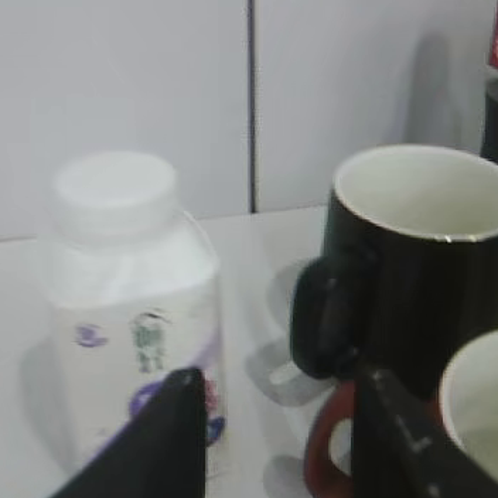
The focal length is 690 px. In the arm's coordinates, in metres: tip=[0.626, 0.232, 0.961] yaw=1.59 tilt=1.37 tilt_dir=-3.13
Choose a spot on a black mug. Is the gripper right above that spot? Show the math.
Black mug: pixel (419, 270)
Going straight down, the gripper lands: below the image
Offset right in the image ≈ 0.058 m
Offset up in the image ≈ 0.137 m
Image right, in the arm's axes = (cos(yaw), sin(yaw)) = (cos(1.59), sin(1.59)) = (-0.019, 1.000)
Image up, in the arm's axes = (-sin(yaw), cos(yaw)) = (-1.000, -0.019)
Move = offset right × image right + offset up × image up = 0.058 × (-0.019, 1.000) + 0.137 × (-1.000, -0.019) = (-0.138, 0.055) m
New position = tip + move = (0.626, 0.232) + (-0.138, 0.055) = (0.488, 0.287) m
Distance to move = √((-0.138)² + 0.055²) = 0.149 m
Lined up (within 0.02 m)? 0.149 ≥ 0.02, so no
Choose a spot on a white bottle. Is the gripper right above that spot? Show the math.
White bottle: pixel (132, 278)
Going straight down, the gripper lands: below the image
Offset right in the image ≈ -0.044 m
Offset up in the image ≈ 0.094 m
Image right, in the arm's axes = (cos(yaw), sin(yaw)) = (cos(1.59), sin(1.59)) = (-0.019, 1.000)
Image up, in the arm's axes = (-sin(yaw), cos(yaw)) = (-1.000, -0.019)
Move = offset right × image right + offset up × image up = -0.044 × (-0.019, 1.000) + 0.094 × (-1.000, -0.019) = (-0.093, -0.046) m
New position = tip + move = (0.626, 0.232) + (-0.093, -0.046) = (0.533, 0.186) m
Distance to move = √((-0.093)² + (-0.046)²) = 0.104 m
Lined up (within 0.02 m)? 0.104 ≥ 0.02, so no
